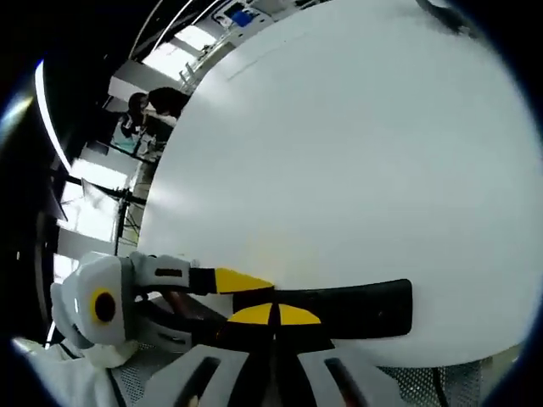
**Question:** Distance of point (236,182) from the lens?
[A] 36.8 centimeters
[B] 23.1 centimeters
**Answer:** [B] 23.1 centimeters

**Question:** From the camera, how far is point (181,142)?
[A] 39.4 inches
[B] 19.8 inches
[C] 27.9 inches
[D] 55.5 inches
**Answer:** [B] 19.8 inches

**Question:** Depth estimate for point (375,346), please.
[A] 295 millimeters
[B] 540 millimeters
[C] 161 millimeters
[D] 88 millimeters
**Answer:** [D] 88 millimeters

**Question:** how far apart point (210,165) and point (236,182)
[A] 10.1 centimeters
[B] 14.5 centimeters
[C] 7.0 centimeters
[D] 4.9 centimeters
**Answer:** [A] 10.1 centimeters

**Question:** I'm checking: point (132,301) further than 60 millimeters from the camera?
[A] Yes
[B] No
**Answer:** [A] Yes

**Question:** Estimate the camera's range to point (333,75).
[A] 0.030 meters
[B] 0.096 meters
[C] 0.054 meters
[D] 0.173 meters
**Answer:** [D] 0.173 meters

